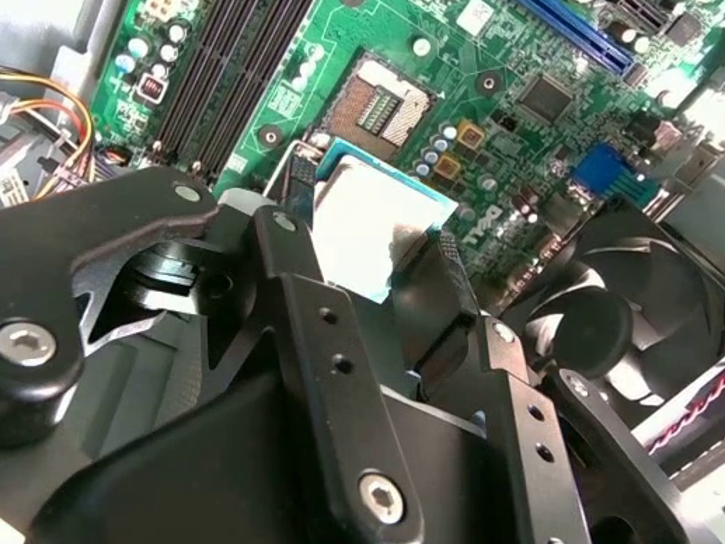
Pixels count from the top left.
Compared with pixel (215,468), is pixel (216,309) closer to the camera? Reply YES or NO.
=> NO
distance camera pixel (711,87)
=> roughly 10.5 inches
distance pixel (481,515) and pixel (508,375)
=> roughly 1.3 inches
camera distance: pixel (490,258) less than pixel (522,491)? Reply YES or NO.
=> NO
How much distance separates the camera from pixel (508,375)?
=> roughly 4.2 inches
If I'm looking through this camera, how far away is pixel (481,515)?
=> roughly 3.2 inches
